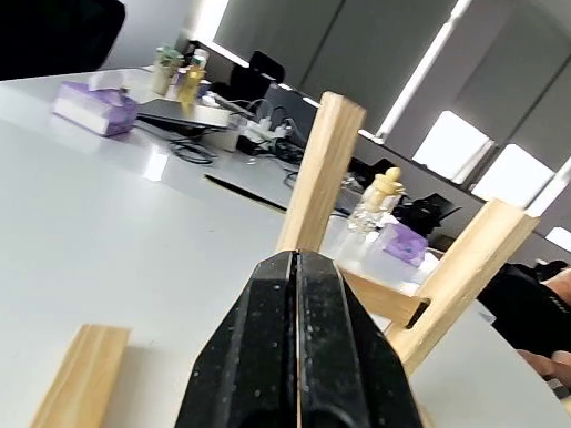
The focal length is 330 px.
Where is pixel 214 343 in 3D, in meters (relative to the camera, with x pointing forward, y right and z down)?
(0.063, -0.014, 0.025)

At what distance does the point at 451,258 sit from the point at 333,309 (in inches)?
9.22

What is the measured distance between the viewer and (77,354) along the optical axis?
21.2 cm

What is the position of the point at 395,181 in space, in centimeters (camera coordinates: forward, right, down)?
(87.5, 28.4, -8.3)

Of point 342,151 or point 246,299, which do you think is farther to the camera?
point 342,151

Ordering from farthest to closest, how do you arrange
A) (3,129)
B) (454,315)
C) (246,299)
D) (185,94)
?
(185,94) > (3,129) > (454,315) > (246,299)

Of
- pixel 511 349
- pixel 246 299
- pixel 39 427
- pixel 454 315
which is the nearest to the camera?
pixel 246 299

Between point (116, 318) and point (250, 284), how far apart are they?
25.0cm

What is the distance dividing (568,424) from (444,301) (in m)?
0.479

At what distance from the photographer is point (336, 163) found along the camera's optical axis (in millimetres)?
195

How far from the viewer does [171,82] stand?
3.968ft

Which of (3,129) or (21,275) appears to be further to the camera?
(3,129)

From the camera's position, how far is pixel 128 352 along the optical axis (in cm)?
25.2

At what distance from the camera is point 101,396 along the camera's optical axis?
195mm

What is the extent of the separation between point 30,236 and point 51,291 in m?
0.076

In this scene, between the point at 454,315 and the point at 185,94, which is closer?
the point at 454,315

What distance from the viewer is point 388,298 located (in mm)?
247

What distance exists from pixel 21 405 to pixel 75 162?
37.8 cm

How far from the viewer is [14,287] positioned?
0.843ft

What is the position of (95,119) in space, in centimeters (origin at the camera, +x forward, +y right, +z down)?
(61.4, -33.5, -16.6)

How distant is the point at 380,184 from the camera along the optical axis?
875 millimetres

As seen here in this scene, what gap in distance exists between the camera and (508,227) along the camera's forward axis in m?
0.242

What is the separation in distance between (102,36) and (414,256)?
1.538m
